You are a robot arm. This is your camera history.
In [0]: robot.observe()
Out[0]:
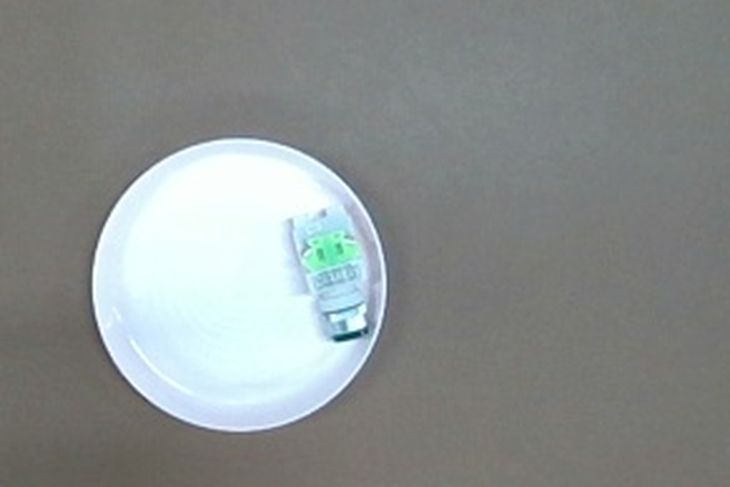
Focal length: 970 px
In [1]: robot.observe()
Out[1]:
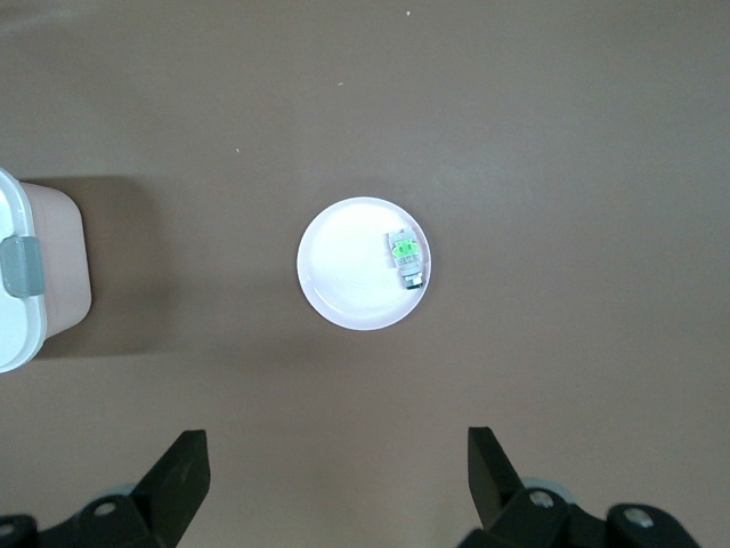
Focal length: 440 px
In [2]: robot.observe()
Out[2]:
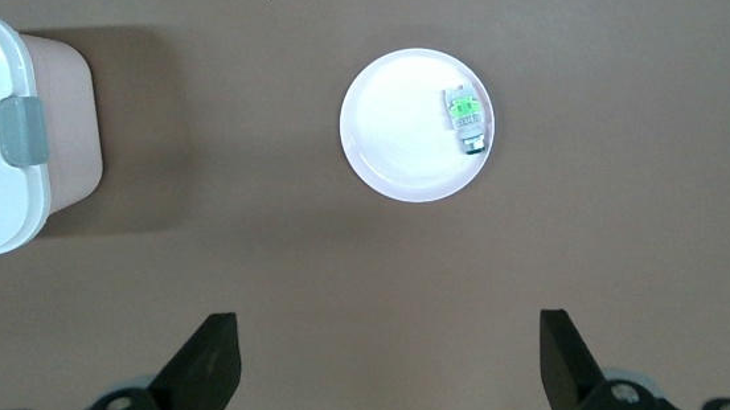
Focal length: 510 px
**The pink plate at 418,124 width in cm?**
Maybe 18.5cm.

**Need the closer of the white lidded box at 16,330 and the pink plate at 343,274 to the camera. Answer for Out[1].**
The white lidded box sits closer.

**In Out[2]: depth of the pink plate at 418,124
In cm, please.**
Somewhere near 62.1cm.

